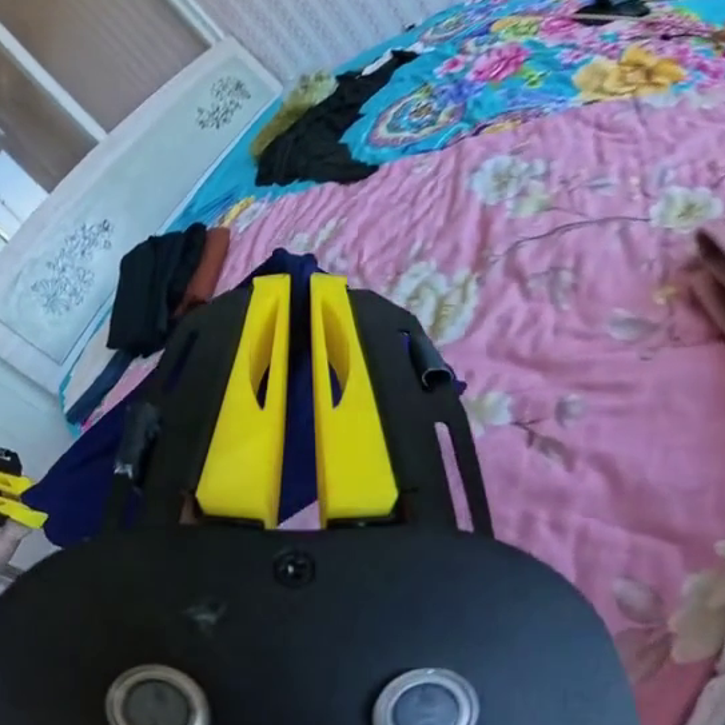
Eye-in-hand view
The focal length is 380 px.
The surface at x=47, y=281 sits 104.0 cm from the camera.
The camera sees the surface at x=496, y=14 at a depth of 84.4 cm.
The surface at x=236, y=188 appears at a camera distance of 122.1 cm.
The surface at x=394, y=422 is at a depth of 7.9 cm.
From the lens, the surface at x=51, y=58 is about 87.1 cm away.
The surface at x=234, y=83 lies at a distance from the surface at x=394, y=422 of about 208.2 cm.
